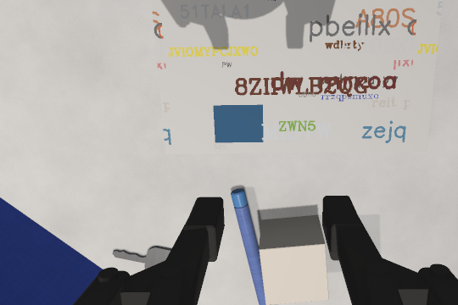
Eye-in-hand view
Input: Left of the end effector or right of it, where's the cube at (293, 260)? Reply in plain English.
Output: To center on the cube at (293, 260), the arm must translate right.
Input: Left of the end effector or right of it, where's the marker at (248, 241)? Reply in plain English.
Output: To center on the marker at (248, 241), the arm must translate left.
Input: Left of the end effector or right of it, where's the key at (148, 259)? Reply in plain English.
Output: To center on the key at (148, 259), the arm must translate left.
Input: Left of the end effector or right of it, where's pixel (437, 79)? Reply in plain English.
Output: To center on pixel (437, 79), the arm must translate right.
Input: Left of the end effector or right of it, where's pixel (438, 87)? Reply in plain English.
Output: To center on pixel (438, 87), the arm must translate right.
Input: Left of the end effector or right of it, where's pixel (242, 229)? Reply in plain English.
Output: To center on pixel (242, 229), the arm must translate left.
